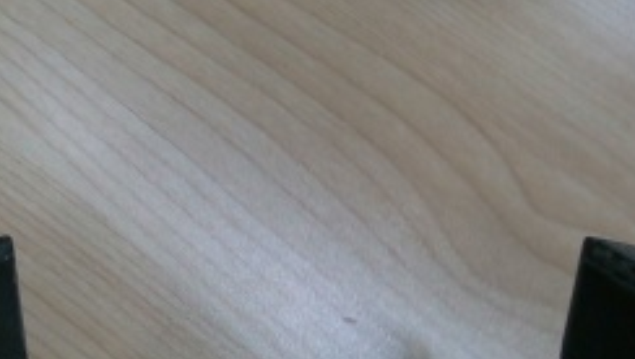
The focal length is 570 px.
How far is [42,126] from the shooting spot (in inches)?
5.37

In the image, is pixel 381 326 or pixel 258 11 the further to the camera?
pixel 258 11

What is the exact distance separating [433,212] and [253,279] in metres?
0.048

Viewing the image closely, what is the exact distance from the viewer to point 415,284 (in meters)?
0.135

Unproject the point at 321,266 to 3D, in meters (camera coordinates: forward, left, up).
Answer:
(0.133, -0.001, -0.020)

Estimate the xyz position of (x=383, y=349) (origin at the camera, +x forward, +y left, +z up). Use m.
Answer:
(0.127, -0.014, -0.038)

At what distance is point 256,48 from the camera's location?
6.22 inches

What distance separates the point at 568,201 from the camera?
0.500ft

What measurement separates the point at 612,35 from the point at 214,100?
119mm

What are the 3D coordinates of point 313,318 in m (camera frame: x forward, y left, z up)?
(0.127, 0.001, -0.031)

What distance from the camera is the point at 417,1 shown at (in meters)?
0.176

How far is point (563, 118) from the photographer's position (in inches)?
6.48

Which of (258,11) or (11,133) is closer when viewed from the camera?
(11,133)

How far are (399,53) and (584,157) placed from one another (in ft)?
0.183

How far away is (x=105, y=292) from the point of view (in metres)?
0.121

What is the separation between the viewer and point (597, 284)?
3.50 inches

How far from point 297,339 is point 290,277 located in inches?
0.57

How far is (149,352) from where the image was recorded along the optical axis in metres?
0.117

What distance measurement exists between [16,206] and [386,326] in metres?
0.091

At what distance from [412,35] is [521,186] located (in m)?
0.052

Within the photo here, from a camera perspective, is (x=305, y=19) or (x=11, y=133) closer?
(x=11, y=133)
